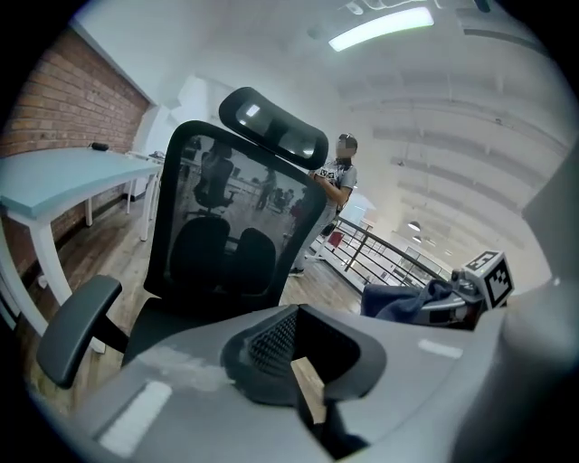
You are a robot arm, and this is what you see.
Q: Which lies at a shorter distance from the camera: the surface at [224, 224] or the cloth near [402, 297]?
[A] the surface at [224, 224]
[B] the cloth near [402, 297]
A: [B]
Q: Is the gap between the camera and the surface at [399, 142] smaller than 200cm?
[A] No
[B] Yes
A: [A]
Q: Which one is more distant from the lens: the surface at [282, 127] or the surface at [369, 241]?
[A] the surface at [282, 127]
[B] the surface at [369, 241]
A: [B]
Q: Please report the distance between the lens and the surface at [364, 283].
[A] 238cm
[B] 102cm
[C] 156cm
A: [A]
